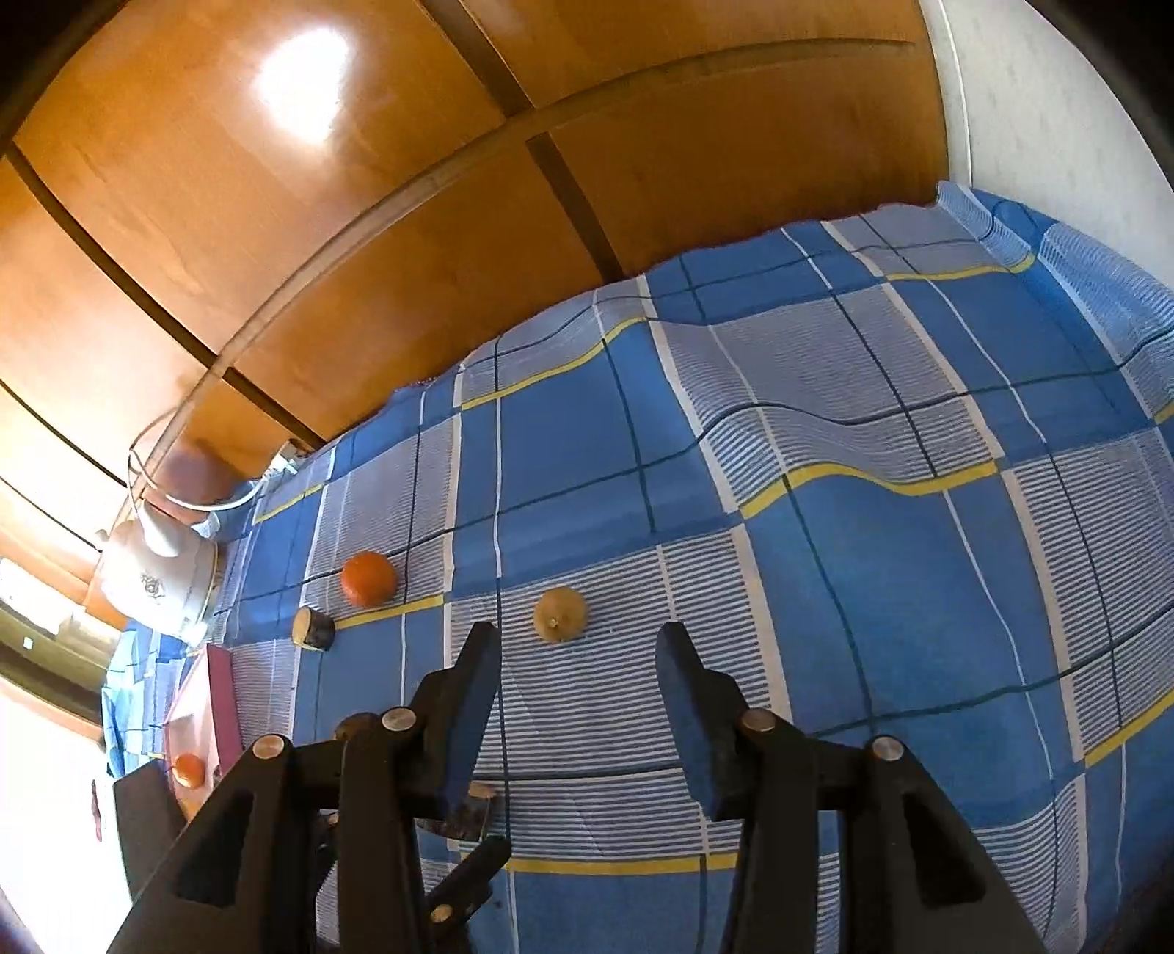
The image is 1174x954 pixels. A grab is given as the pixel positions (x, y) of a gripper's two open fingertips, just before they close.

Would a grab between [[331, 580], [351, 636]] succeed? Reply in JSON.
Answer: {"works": false, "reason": "misses"}

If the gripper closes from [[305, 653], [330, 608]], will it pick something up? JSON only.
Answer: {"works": true}

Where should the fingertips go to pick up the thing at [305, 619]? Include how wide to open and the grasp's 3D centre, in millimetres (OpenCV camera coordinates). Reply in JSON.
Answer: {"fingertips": [[309, 663], [327, 600]], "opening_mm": 53, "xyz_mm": [-199, 91, 296]}

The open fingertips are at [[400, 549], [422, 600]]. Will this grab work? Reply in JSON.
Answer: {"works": false, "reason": "slips"}

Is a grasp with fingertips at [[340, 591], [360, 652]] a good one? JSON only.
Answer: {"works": false, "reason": "misses"}

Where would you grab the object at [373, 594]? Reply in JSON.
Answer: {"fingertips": [[368, 550], [382, 634]]}

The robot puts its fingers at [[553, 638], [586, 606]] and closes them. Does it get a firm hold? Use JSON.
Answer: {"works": false, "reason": "too_narrow"}

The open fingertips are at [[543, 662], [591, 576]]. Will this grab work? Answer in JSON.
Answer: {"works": true}

